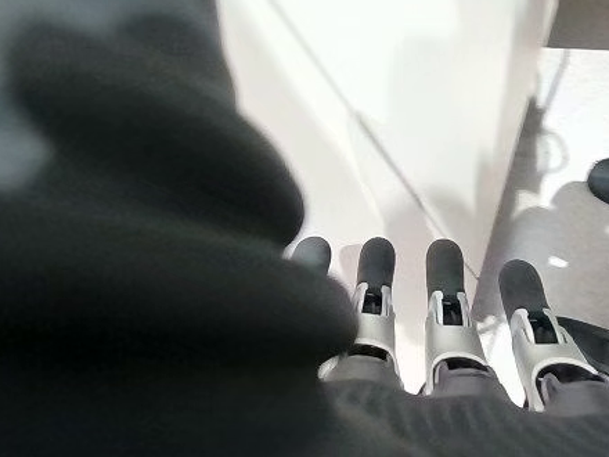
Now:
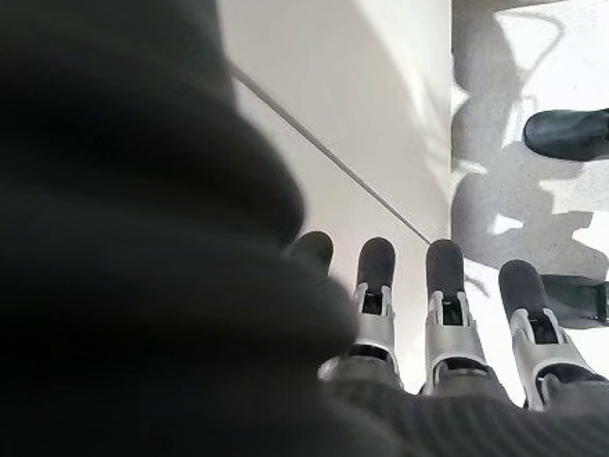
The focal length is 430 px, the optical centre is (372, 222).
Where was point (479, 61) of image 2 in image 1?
[567, 94]
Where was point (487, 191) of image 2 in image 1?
[538, 225]
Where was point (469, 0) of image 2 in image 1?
[568, 35]
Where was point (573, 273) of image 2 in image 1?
[603, 325]
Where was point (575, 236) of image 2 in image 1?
out of view
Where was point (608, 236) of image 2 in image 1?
out of view
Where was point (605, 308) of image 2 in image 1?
out of view
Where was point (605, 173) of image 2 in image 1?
out of view
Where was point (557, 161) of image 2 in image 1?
out of view
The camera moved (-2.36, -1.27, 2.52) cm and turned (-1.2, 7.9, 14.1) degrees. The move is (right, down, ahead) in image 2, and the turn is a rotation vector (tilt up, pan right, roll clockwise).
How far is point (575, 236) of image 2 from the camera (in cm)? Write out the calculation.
Match in image 1: out of view, so can't triangulate
Depth by eye ≈ 53.7 cm
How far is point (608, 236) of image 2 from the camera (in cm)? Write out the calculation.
Match in image 1: out of view, so can't triangulate
Depth by eye ≈ 53.2 cm
